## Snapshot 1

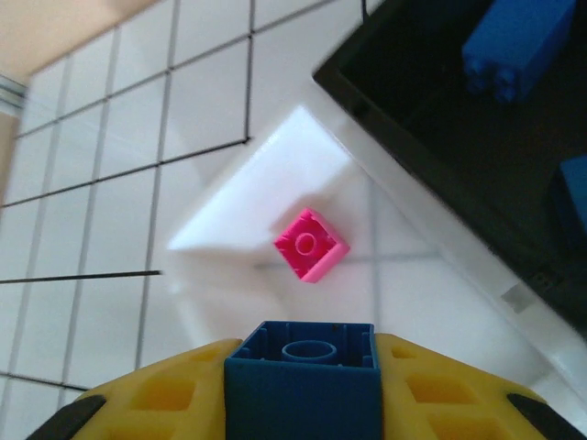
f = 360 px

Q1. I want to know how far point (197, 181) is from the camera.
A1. approx. 30.2 cm

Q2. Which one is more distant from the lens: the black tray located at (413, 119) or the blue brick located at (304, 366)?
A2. the black tray

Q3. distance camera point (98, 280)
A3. approx. 34.1 cm

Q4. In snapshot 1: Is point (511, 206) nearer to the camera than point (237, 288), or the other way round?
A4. point (511, 206)

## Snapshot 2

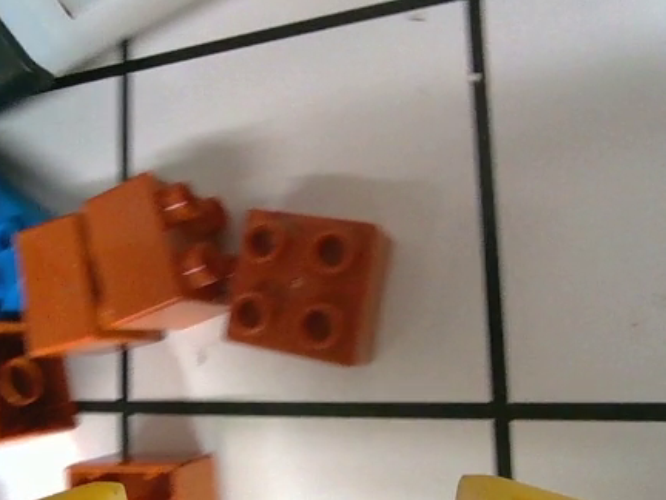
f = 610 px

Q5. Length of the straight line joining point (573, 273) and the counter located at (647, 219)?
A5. approx. 1.8 cm

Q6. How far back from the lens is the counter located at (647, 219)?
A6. approx. 13.6 cm

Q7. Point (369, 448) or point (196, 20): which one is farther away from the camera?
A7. point (196, 20)

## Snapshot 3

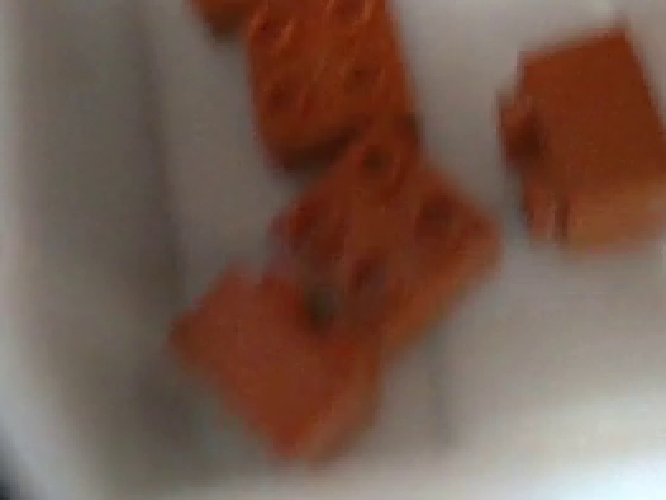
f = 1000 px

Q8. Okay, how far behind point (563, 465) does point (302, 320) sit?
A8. approx. 3.0 cm

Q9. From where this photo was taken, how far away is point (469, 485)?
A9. approx. 14.9 cm

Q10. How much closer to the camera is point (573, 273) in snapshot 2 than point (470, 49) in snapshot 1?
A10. 3.9 cm

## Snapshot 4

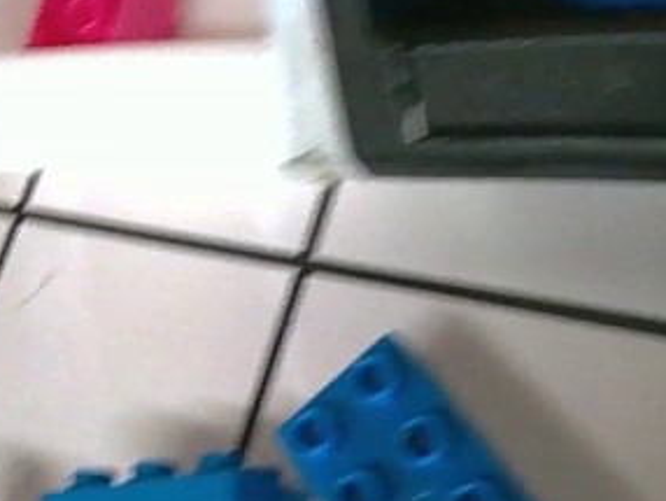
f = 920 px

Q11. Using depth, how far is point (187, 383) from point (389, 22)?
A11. approx. 9.8 cm

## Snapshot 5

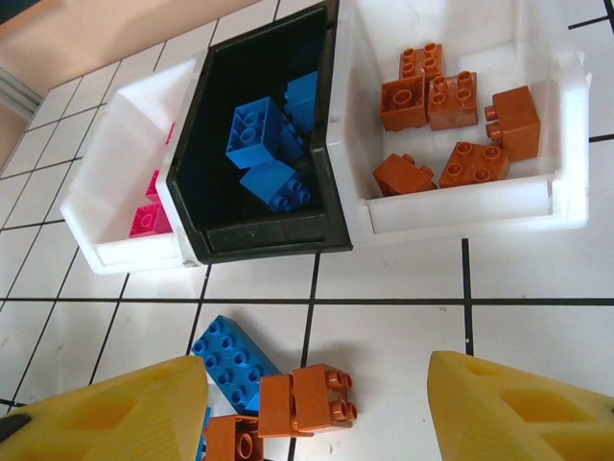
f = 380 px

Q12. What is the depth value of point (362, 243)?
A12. approx. 22.8 cm

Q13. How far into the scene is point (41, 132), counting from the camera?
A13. approx. 62.2 cm

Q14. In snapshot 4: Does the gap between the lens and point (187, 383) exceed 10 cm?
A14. yes

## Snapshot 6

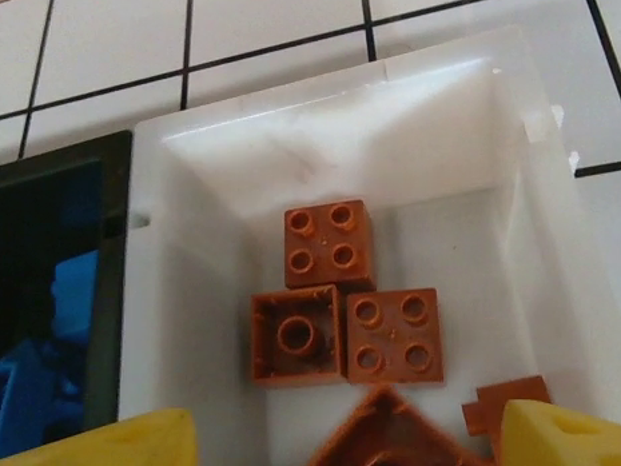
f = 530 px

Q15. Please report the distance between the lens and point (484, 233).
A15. approx. 20.1 cm

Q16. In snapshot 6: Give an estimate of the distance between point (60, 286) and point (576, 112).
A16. approx. 21.9 cm

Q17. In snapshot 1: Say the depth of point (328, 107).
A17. approx. 15.8 cm

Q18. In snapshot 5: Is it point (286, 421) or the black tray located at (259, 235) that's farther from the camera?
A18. the black tray located at (259, 235)

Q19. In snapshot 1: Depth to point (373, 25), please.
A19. approx. 15.5 cm

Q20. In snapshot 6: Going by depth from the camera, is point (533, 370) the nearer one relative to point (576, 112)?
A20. yes

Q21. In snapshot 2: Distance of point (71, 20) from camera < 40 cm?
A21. yes

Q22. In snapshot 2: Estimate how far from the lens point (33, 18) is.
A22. approx. 14.5 cm

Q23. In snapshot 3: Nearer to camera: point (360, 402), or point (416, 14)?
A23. point (360, 402)

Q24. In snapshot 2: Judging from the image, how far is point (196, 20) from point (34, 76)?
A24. approx. 4.9 cm

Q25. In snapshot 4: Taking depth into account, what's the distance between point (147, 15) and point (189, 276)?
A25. approx. 7.2 cm

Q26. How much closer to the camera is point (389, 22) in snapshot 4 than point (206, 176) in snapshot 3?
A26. 4.3 cm

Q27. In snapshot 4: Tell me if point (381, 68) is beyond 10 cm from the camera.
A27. yes

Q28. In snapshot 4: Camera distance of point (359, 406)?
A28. approx. 17.8 cm

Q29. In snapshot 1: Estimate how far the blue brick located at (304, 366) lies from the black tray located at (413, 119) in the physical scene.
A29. approx. 18.1 cm

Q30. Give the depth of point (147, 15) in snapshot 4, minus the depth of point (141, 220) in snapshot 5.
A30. -9.5 cm

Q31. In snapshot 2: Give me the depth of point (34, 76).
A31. approx. 15.2 cm

